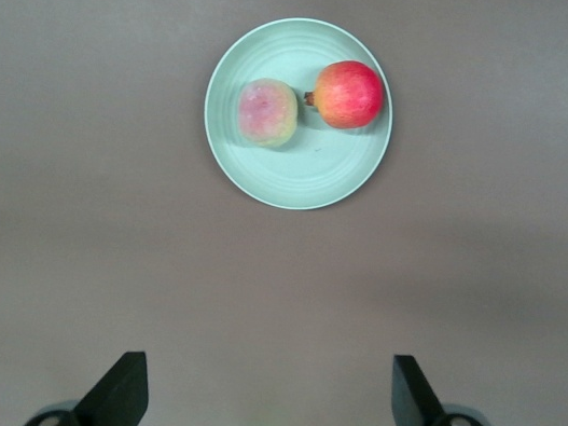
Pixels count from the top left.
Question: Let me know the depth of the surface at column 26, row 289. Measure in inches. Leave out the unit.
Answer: 24.8

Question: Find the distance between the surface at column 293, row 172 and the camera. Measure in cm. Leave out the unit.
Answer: 54.0

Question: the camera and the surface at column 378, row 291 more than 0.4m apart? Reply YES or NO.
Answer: YES.

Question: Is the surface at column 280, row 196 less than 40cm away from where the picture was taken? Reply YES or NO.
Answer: NO.

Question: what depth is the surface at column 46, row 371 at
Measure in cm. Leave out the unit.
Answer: 66.3

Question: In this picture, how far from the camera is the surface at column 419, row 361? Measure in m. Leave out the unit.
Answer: 0.593

